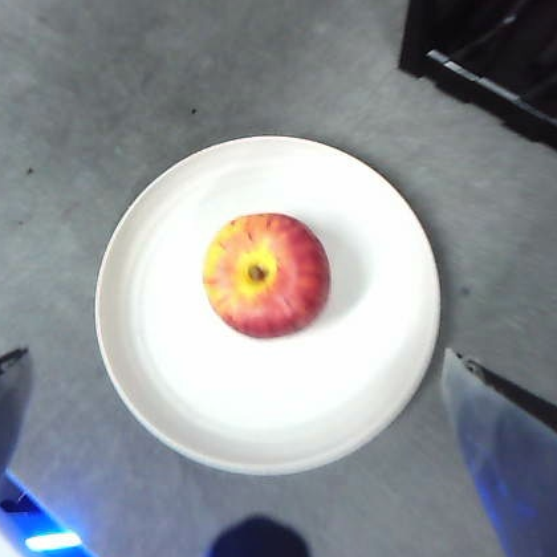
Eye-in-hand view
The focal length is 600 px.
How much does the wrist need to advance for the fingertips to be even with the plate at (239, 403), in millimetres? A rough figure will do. 177 mm.
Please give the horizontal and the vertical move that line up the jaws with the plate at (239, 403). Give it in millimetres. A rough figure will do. Left 7 mm; down 137 mm.
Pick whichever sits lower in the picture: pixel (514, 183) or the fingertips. The fingertips.
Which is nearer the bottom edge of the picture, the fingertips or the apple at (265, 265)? The fingertips.
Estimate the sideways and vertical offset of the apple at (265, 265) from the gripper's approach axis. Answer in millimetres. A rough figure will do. Right 8 mm; down 49 mm.
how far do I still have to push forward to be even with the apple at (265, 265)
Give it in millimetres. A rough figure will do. 174 mm.
